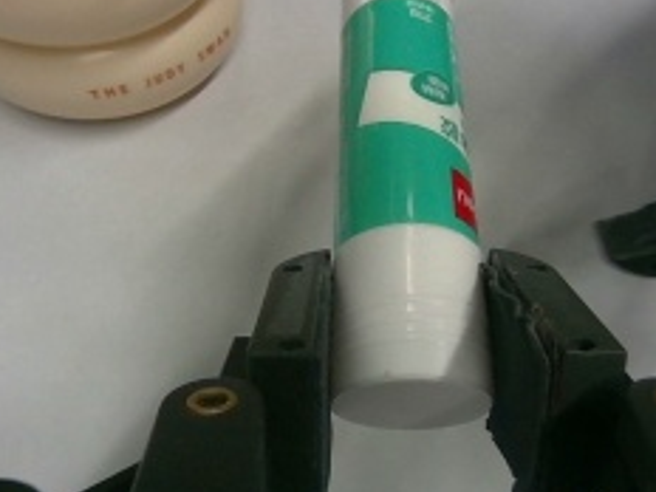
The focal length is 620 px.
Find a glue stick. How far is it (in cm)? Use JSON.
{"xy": [411, 335], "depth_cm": 7.8}
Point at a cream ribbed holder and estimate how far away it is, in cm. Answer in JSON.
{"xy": [89, 26], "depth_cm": 17.3}
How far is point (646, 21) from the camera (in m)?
0.264
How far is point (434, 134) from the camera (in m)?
0.092
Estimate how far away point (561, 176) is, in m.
0.224
